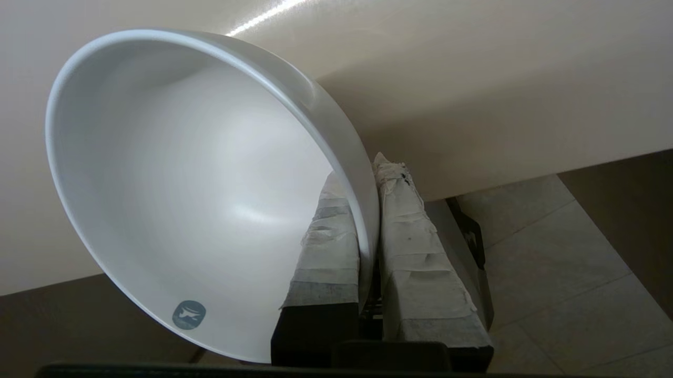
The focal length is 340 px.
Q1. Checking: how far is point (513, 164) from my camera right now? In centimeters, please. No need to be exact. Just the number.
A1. 21

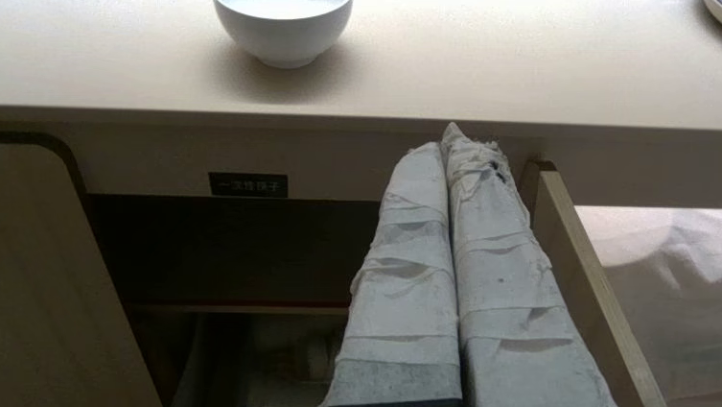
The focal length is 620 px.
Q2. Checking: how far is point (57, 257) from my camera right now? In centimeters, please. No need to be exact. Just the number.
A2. 61

